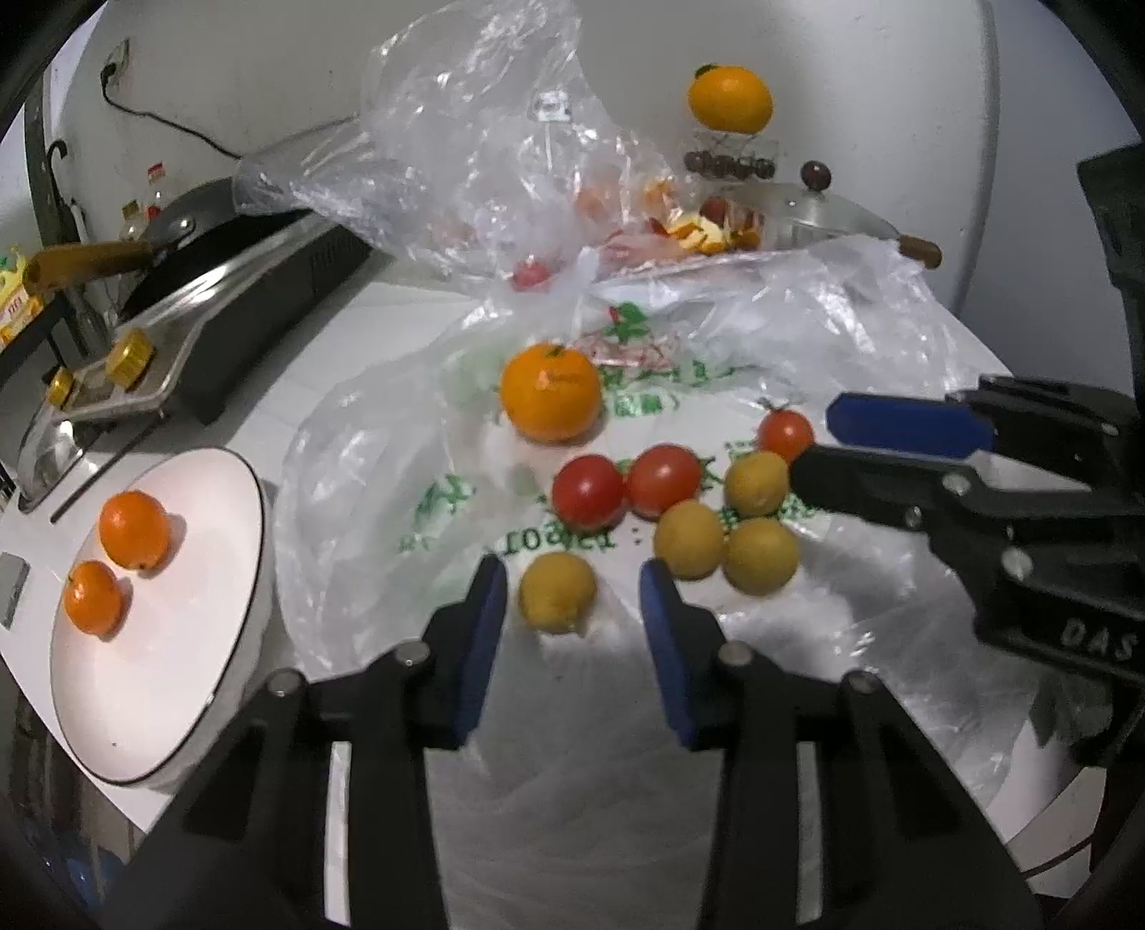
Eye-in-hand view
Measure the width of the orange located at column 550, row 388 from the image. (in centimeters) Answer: I'd put it at 4.2cm.
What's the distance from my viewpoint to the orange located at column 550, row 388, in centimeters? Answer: Somewhere near 17.6cm.
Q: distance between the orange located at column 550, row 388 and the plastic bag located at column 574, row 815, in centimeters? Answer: Around 15.3cm, point to point.
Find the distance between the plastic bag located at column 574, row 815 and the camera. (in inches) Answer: Around 3.7in.
